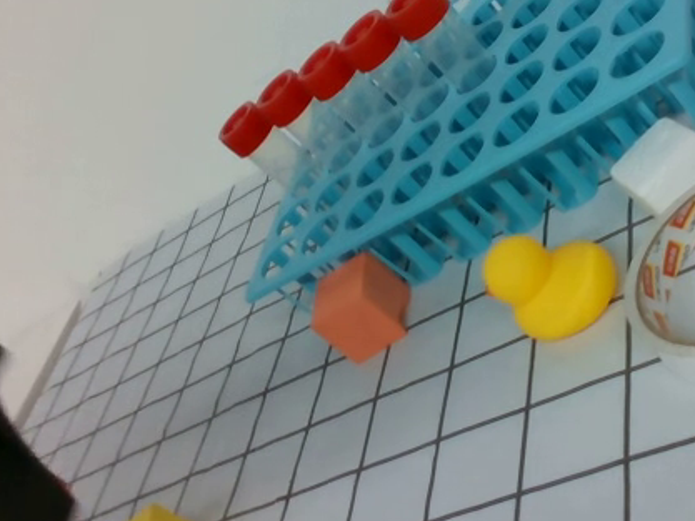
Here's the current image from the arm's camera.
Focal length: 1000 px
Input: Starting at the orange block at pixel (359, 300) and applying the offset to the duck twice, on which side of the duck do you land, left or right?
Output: right
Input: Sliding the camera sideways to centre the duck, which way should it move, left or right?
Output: right
